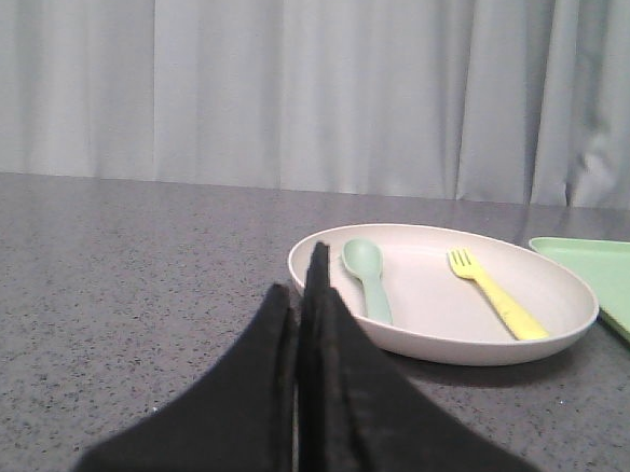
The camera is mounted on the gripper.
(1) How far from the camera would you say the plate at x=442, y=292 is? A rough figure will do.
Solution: 45 centimeters
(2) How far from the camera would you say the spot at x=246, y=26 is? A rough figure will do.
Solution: 71 centimeters
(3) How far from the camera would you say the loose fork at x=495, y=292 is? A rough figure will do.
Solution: 43 centimeters
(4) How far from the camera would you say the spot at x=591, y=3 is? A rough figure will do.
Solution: 72 centimeters
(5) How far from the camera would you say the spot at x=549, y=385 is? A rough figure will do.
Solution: 33 centimeters
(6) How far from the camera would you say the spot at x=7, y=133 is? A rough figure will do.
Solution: 75 centimeters
